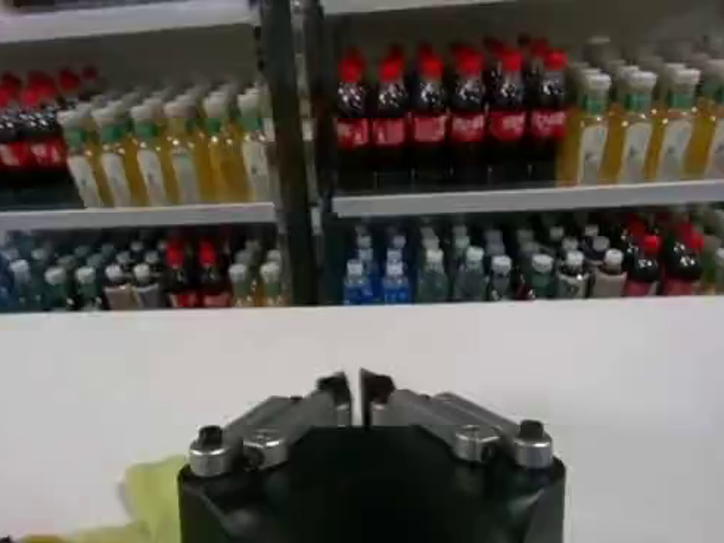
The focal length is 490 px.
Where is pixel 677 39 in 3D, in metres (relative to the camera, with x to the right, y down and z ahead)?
(0.705, -0.519, 1.121)

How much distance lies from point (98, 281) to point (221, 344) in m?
0.82

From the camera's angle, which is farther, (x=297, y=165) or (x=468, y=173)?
(x=468, y=173)

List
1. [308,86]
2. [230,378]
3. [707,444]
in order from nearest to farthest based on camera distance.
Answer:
[707,444] → [230,378] → [308,86]

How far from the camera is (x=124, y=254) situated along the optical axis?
3.729 feet

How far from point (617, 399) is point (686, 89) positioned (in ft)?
2.44

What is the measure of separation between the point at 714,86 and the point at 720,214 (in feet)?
1.17

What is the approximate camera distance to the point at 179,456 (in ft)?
1.05

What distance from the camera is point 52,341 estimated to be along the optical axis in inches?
17.64

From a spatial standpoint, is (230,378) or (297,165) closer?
(230,378)

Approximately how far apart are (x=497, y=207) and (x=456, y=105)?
0.20m

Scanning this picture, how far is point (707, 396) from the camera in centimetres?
35.2

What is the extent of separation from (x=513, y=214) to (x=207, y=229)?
0.73 meters

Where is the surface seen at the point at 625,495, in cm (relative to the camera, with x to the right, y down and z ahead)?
(15.2, 12.9, 28.3)

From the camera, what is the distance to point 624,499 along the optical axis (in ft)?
0.92

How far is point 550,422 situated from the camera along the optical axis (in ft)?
1.10

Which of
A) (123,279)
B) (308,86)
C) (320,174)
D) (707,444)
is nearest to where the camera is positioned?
(707,444)

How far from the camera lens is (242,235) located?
1.18 metres

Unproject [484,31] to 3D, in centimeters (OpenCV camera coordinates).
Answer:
(26.9, -52.8, 109.3)

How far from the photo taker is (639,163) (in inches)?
35.90

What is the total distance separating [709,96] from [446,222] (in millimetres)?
533

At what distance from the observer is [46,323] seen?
0.47 m

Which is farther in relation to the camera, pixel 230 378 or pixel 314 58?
pixel 314 58
